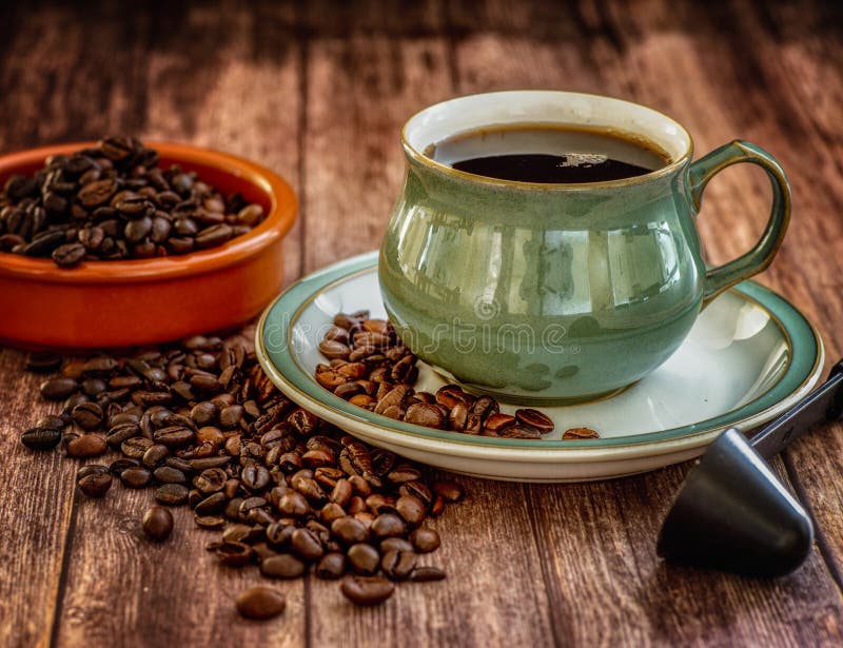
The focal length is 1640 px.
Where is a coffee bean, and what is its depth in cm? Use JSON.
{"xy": [367, 589], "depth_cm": 39.3}
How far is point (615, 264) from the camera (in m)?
0.42
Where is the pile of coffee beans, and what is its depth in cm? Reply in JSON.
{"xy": [242, 466], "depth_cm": 43.4}
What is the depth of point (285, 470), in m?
0.43
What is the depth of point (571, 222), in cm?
41.8
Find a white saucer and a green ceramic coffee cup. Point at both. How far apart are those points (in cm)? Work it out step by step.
White saucer: pixel (630, 421), depth ≈ 44.3 cm
Green ceramic coffee cup: pixel (556, 255), depth ≈ 42.0 cm
Gap in the image plane ≈ 4.9 cm
Depth gap = 44.3 - 42.0 = 2.3 cm
Straight-line distance = sqrt(gap in the image plane^2 + depth gap^2) = sqrt(4.9^2 + 2.3^2) = 5.4 cm
